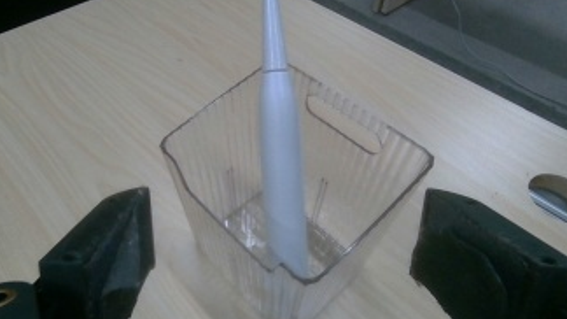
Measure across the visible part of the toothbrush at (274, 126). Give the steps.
Actual span ≈ 2.2 cm
Edges: (260, 127), (298, 125)
Apparent span = √((298 − 260)² + (127 − 125)²) = 38 px
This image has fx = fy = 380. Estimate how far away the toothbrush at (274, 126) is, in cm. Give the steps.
Distance from the camera = focal length × actual span ÷ apparent span = 380 × 2.2 ÷ 38 = 22.0 cm
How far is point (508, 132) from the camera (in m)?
0.35
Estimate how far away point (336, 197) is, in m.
0.26
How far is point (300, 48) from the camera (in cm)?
43.3
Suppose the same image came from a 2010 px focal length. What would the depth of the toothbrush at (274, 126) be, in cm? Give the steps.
Distance from the camera = focal length × actual span ÷ apparent span = 2010 × 2.2 ÷ 38 = 116.4 cm
